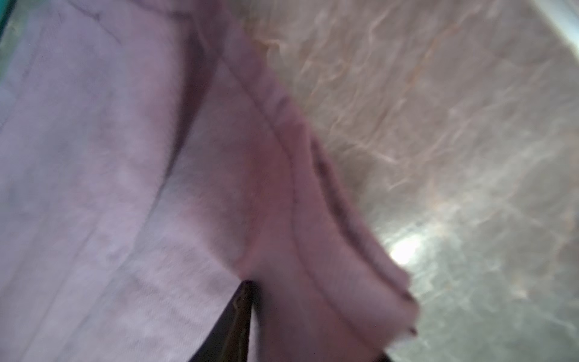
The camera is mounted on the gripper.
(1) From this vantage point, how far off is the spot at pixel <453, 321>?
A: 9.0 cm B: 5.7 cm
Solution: A
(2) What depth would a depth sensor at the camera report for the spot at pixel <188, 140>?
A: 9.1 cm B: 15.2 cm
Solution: A
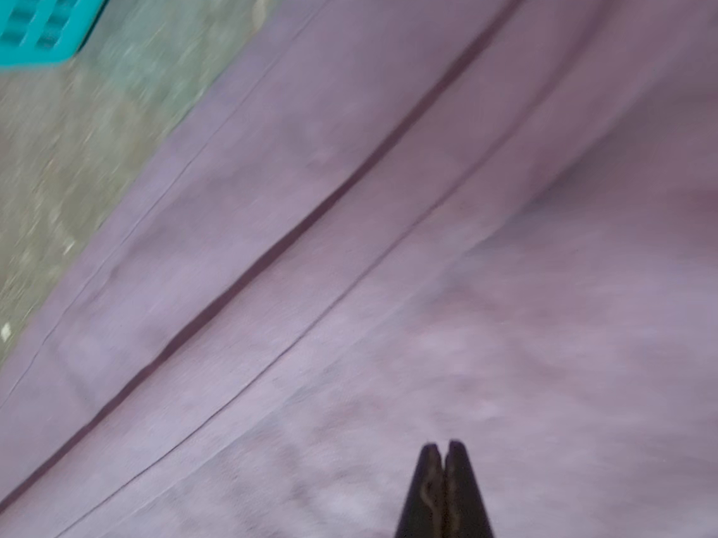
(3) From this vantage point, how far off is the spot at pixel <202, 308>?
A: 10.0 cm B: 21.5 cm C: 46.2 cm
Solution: B
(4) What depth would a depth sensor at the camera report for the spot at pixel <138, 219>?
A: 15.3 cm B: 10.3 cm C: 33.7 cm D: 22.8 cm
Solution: D
